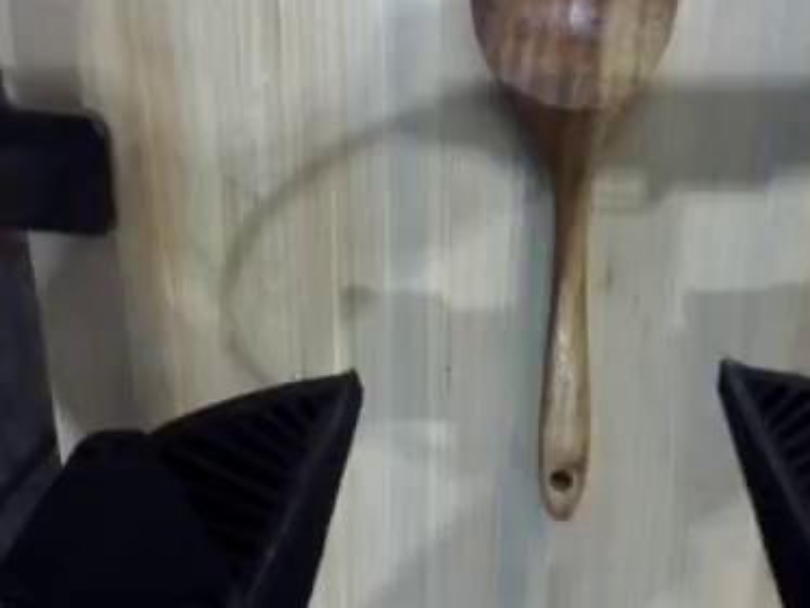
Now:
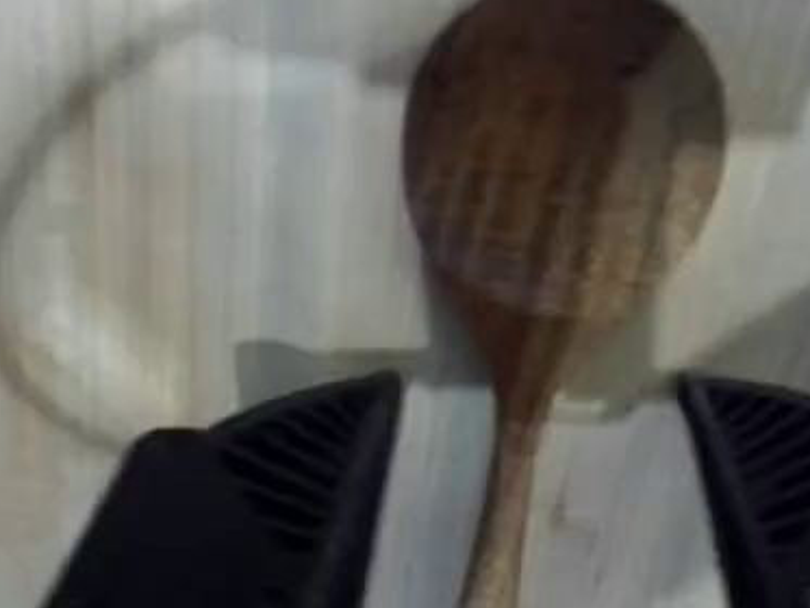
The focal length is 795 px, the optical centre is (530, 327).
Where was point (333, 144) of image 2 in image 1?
[430, 21]
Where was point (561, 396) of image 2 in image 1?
[597, 182]
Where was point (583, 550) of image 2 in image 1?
[630, 309]
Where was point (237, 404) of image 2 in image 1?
[380, 220]
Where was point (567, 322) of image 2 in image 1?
[593, 113]
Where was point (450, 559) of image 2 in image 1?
[536, 327]
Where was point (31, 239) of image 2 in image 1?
[246, 116]
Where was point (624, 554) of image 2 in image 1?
[661, 309]
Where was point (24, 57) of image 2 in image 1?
out of view
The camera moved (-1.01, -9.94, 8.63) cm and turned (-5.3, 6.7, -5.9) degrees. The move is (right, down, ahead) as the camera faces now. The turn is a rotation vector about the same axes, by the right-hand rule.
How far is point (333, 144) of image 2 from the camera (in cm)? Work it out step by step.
In image 1: (430, 21)
Lens distortion: small
With the camera's turn undone = (430, 21) rotated by (5.3, -6.7, 5.9) degrees = (366, -88)
Parallax in y = -88 − 144 = -232 px
Pixels from centre = -88 − 327 = -415 px
Depth = (focal length × move down − pixels from centre × move ahead) / parallax = (795 × (-9.94) − (-415) × 8.63) / (-232) = (-7902.3 − (-3581.45)) / (-232) = -4320.85 / (-232) = 18.6 cm
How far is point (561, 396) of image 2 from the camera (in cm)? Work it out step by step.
In image 1: (597, 182)
Lens distortion: small
With the camera's turn undone = (597, 182) rotated by (5.3, -6.7, 5.9) degrees = (523, 108)
Parallax in y = 108 − 396 = -288 px
Pixels from centre = 108 − 327 = -219 px
Depth = (focal length × move down − pixels from centre × move ahead) / parallax = (795 × (-9.94) − (-219) × 8.63) / (-288) = (-7902.3 − (-1889.97)) / (-288) = -6012.33 / (-288) = 20.9 cm
